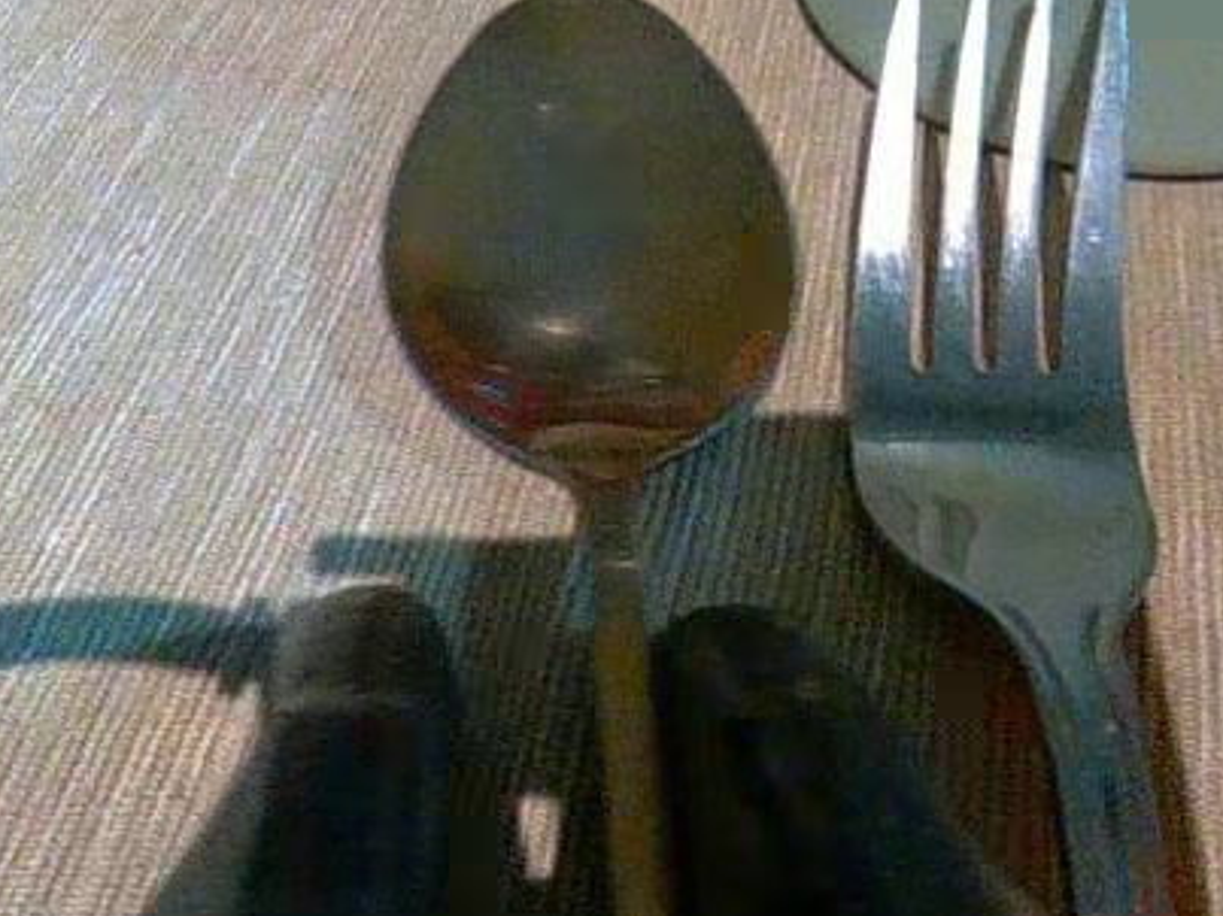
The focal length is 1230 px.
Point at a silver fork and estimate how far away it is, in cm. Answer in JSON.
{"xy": [999, 474], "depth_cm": 11.1}
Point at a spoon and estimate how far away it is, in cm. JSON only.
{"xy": [587, 238], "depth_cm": 12.9}
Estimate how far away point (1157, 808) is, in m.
0.098
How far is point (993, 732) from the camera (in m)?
0.102
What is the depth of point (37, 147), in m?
0.151
